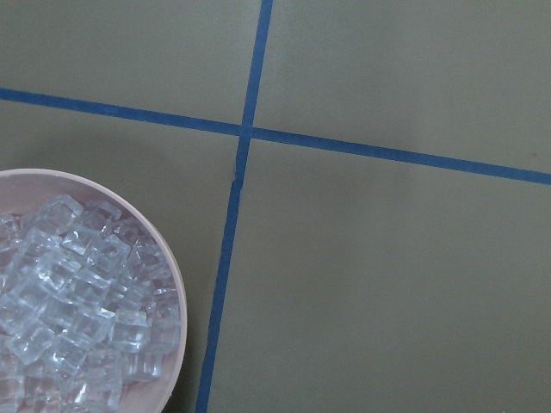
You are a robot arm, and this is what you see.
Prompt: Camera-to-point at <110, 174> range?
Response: approximately 0.353 meters

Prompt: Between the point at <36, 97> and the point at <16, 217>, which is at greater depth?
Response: the point at <36, 97>

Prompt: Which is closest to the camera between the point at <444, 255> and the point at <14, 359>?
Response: the point at <14, 359>

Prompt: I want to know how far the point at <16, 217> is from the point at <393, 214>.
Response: approximately 0.309 meters

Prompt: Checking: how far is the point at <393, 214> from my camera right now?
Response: approximately 0.357 meters

